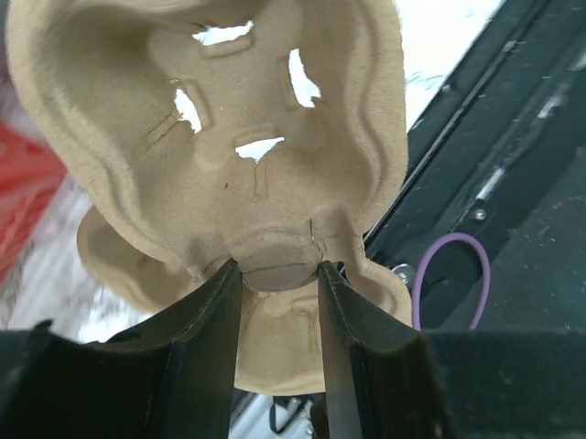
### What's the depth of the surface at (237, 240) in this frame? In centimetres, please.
About 13.9 cm.

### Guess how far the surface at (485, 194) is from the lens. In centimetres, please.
It's about 35.6 cm away.

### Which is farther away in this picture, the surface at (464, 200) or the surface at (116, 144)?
Farther: the surface at (464, 200)

